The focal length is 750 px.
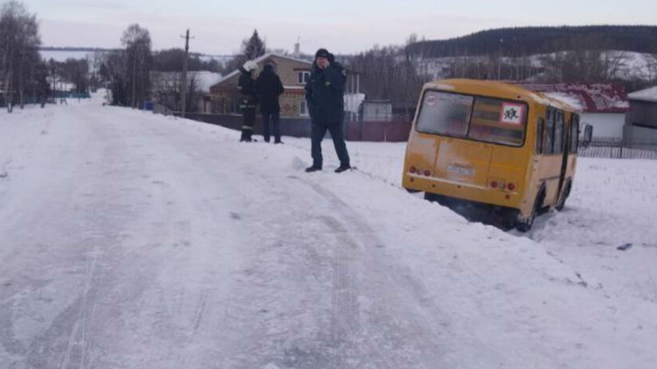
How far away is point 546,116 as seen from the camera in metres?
15.5

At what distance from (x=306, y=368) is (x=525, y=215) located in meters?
10.8

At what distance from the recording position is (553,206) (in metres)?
19.0

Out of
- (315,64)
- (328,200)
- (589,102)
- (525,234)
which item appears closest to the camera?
(328,200)

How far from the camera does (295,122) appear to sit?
176 feet

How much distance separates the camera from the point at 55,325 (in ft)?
17.0

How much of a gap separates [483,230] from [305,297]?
3.04 m

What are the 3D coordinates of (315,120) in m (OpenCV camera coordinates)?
(-0.23, -1.09, 12.77)

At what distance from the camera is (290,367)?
15.2 ft

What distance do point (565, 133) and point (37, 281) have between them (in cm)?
1521

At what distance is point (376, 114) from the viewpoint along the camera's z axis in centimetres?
7943

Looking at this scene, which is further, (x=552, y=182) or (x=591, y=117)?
(x=591, y=117)

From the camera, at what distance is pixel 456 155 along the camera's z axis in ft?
48.3

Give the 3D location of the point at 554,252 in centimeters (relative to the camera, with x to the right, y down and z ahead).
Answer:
(439, 132, 1434)

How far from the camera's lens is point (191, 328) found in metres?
5.14

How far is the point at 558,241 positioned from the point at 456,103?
154 inches

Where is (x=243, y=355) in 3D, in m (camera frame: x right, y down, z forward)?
(-0.54, 1.09, 4.74)

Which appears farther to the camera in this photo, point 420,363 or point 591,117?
point 591,117

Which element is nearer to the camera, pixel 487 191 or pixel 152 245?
pixel 152 245

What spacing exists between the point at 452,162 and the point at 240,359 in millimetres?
10607

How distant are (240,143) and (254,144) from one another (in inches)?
21.0

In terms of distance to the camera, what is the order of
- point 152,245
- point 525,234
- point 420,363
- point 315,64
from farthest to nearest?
1. point 525,234
2. point 315,64
3. point 152,245
4. point 420,363

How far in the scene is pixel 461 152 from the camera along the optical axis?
14.7 m
